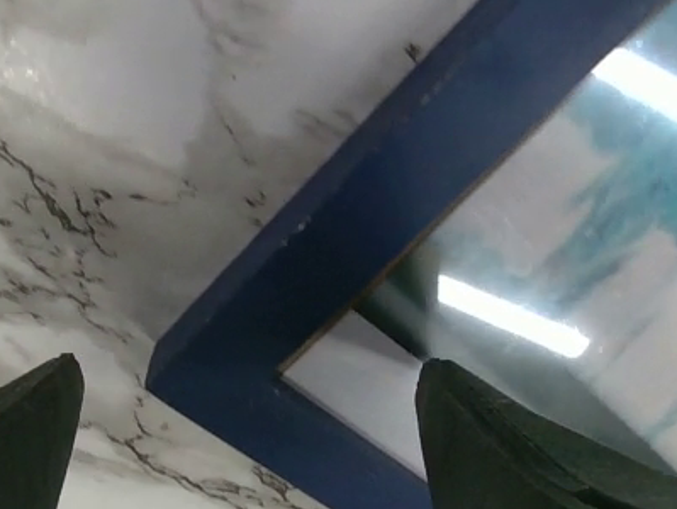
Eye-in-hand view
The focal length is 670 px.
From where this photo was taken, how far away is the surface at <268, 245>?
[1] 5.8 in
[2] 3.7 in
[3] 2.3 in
1
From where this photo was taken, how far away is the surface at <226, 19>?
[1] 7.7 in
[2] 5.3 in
2
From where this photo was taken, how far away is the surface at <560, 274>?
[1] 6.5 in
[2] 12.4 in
1
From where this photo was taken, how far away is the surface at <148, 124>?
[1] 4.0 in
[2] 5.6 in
2
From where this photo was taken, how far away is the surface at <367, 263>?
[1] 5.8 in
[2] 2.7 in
1
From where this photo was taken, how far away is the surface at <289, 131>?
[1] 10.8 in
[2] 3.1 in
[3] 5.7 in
3
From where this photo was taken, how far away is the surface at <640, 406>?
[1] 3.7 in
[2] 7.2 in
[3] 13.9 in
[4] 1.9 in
2
